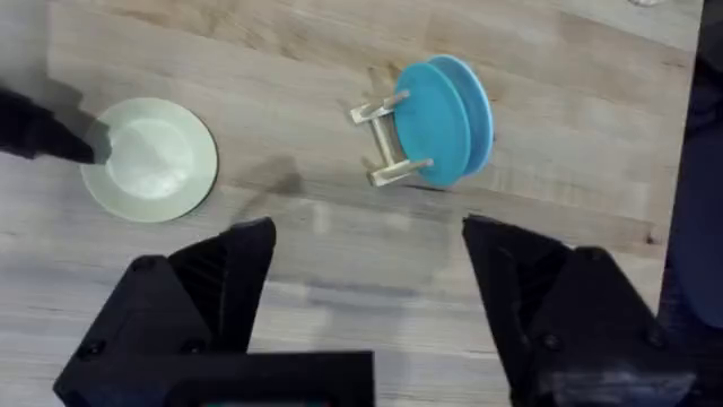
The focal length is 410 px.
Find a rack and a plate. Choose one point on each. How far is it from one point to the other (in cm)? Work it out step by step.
Rack: at (384, 143), depth: about 43.1 cm
Plate: at (151, 158), depth: about 38.1 cm
Difference across the image: about 21.8 cm
Depth difference = 43.1 - 38.1 = 5.0 cm
Distance = sqrt(difference across the image^2 + depth difference^2) = sqrt(21.8^2 + 5.0^2) = 22.4 cm
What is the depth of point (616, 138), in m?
0.51
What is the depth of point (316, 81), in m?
0.42
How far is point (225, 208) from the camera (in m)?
0.40
